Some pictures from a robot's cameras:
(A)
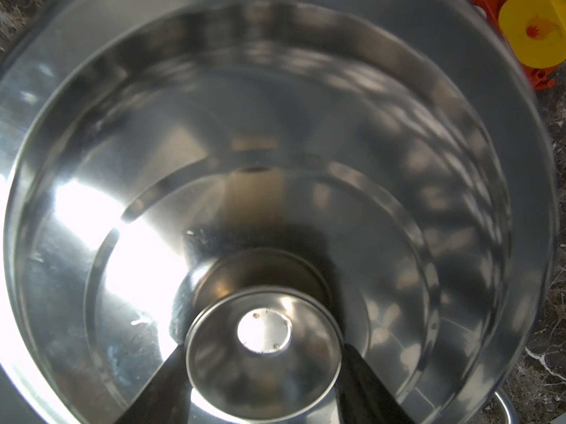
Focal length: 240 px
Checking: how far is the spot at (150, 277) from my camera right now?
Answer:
10 centimeters
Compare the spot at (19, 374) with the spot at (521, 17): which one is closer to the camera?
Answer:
the spot at (19, 374)
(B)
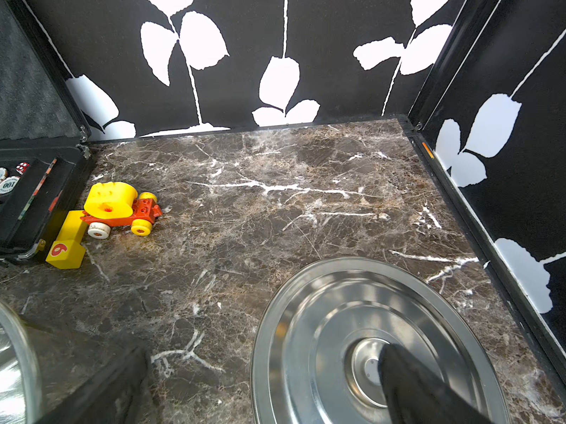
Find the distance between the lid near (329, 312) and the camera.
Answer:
29 centimeters
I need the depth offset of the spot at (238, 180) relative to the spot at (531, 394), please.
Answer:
14 centimeters
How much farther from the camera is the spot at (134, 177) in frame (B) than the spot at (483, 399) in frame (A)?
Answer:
26 centimeters
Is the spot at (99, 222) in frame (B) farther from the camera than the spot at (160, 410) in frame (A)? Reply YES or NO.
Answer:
YES
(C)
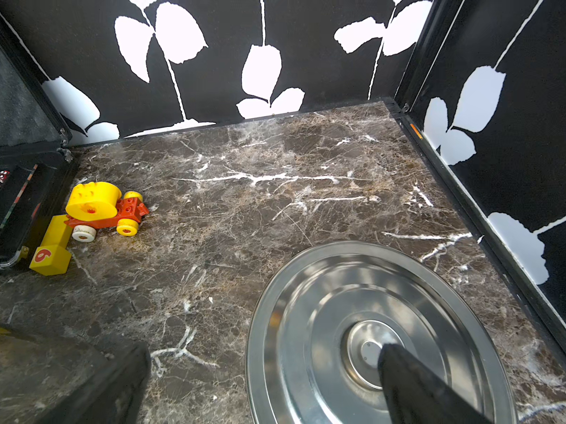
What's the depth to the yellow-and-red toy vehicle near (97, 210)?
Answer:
30 centimeters
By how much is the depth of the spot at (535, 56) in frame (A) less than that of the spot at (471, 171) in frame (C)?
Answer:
22 centimeters
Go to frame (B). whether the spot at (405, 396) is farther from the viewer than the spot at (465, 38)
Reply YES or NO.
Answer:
NO
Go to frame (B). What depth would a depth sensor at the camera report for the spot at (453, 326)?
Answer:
30 centimeters
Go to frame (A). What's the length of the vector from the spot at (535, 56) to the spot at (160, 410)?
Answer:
33 centimeters
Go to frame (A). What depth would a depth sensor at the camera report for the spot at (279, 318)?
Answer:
10 centimeters
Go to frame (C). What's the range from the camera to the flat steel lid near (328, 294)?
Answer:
29 centimeters
